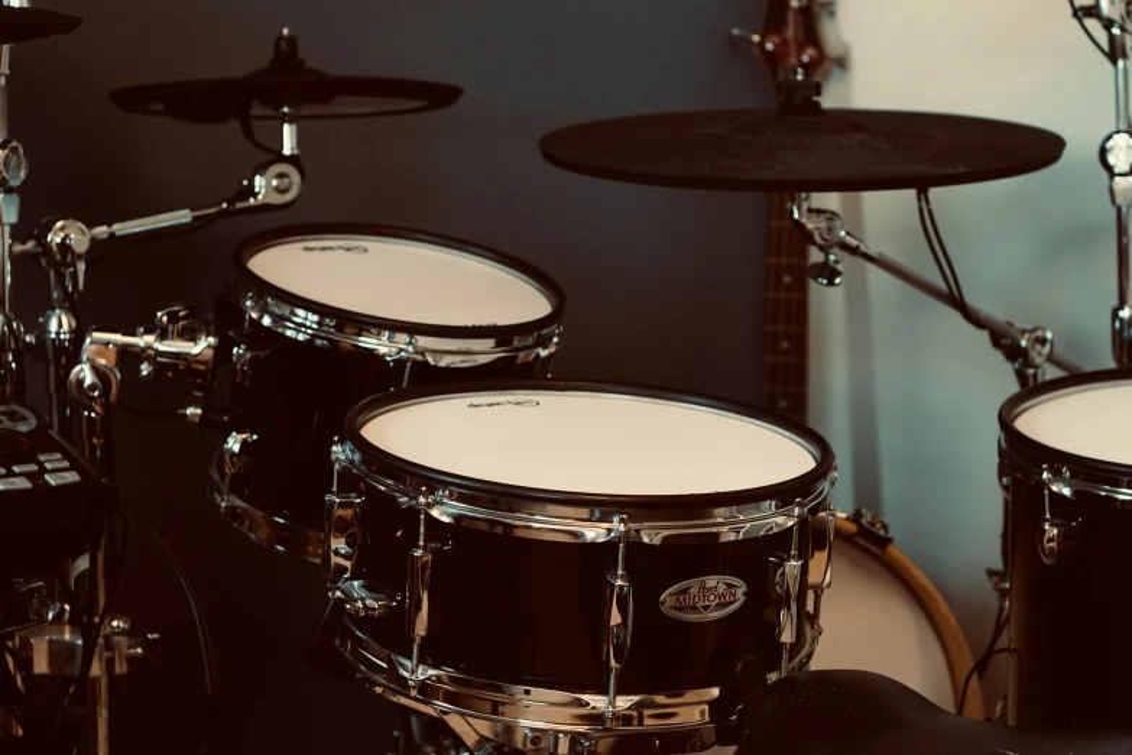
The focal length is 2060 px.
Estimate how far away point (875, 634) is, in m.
1.979
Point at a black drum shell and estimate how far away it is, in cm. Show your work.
Location: (567, 606)
Edge pixels: (354, 576), (801, 615)
Size in the image = sqrt((801 - 354)**2 + (615 - 576)**2) = 449 px
True size ~ 31.9 cm
Depth = focal length * true size / size in the image = 2060 * 31.9 / 449 = 146.4 cm
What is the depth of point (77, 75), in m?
1.985
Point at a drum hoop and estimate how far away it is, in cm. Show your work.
Location: (570, 502)
Edge pixels: (336, 459), (826, 493)
Size in the image = sqrt((826 - 336)**2 + (493 - 459)**2) = 491 px
True size ~ 34.6 cm
Depth = focal length * true size / size in the image = 2060 * 34.6 / 491 = 145.2 cm
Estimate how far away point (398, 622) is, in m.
1.513
